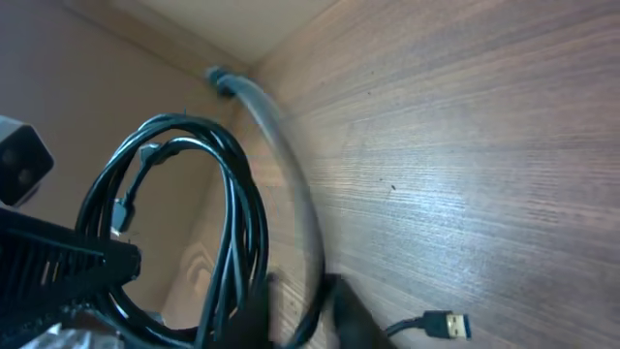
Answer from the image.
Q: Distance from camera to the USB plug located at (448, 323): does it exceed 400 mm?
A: No.
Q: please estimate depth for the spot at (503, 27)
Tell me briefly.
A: Roughly 288 mm.
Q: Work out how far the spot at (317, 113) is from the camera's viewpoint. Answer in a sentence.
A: That's 526 mm.
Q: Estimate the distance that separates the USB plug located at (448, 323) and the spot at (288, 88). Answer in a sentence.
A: I get 546 mm.
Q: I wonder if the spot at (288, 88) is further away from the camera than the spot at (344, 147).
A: Yes.
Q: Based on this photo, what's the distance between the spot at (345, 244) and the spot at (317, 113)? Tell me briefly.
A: Just about 247 mm.
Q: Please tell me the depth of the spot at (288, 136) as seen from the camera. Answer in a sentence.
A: That's 591 mm.
